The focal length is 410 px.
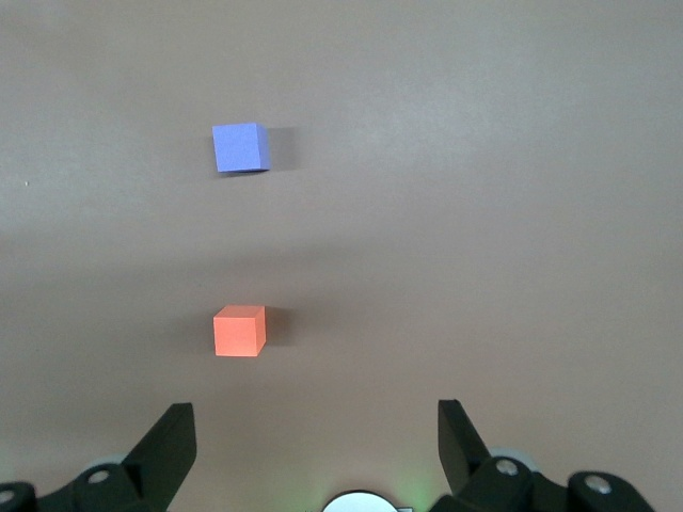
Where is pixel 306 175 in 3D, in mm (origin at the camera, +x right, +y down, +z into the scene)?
(-55, -122, 613)

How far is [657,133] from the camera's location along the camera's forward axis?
57.7cm

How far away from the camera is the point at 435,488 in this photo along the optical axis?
0.700 m

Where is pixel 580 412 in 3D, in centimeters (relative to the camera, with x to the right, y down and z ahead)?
(38.1, 25.0, 66.2)

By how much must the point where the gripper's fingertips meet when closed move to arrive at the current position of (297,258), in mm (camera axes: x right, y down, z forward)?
(-61, -58, 473)

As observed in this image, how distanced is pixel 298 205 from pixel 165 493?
52.2 centimetres

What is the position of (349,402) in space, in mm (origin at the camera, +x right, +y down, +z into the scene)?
(9, 239, 678)

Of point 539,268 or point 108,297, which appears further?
point 108,297

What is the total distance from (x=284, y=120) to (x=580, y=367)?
0.595 meters

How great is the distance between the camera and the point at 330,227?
0.626 m

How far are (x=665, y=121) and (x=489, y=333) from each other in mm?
389

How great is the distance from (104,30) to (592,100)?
70.2 cm

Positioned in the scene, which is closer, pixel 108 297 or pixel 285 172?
pixel 285 172

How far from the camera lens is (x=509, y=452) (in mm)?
680

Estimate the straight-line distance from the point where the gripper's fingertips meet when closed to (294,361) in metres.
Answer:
0.522

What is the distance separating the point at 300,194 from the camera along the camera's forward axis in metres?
0.619

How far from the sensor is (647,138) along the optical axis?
579 mm

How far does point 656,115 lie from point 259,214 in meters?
0.584

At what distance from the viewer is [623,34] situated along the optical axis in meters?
0.556

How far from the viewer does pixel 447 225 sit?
617 mm

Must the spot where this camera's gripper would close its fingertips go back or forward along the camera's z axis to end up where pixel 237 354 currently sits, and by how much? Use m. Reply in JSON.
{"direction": "forward", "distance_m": 0.445}

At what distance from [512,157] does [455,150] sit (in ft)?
0.274

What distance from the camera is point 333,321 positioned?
65.4cm

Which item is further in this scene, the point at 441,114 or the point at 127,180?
the point at 127,180

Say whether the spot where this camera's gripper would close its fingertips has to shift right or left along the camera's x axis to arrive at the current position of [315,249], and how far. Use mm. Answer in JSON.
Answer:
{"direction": "left", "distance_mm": 33}
